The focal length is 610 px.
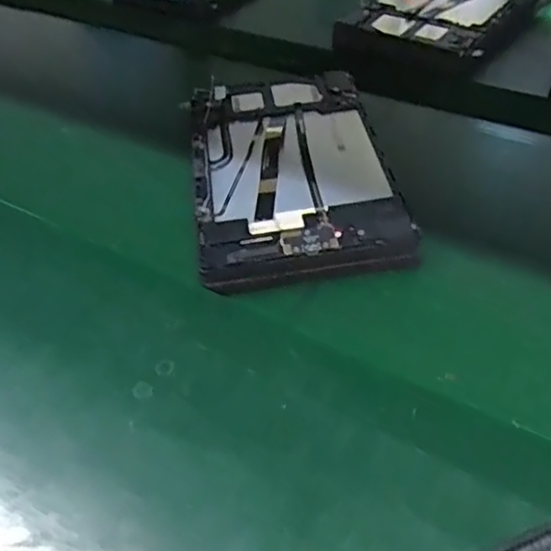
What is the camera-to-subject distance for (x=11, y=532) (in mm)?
318

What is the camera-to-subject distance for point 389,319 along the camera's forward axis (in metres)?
0.41

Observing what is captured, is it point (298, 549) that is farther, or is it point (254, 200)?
point (254, 200)

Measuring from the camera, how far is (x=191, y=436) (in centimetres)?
34.5

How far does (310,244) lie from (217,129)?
0.572ft

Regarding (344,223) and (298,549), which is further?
(344,223)

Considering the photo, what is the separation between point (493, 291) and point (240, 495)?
0.713 ft

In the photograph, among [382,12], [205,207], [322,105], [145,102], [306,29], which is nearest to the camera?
[205,207]

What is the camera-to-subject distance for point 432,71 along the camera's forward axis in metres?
0.63

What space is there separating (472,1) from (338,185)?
0.34 metres

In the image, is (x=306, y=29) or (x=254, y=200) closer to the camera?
(x=254, y=200)

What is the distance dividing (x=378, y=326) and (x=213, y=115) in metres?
0.25

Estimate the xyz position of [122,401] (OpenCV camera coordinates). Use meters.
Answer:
(-0.089, 0.074, 0.363)

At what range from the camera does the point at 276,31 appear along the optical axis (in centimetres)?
78.4

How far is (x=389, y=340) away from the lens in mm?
405

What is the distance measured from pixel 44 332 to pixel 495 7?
54.9 cm

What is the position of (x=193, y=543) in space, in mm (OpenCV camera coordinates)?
(-40, 132, 306)

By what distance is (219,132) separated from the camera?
1.726ft

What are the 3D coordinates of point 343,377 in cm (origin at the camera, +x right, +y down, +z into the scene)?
(4.2, 6.2, 37.1)

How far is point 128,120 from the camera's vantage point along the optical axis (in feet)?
5.60

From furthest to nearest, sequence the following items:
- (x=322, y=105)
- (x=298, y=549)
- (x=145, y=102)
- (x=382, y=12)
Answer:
(x=145, y=102)
(x=382, y=12)
(x=322, y=105)
(x=298, y=549)

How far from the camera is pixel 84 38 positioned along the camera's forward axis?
4.912ft

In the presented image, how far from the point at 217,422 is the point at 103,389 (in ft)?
0.24
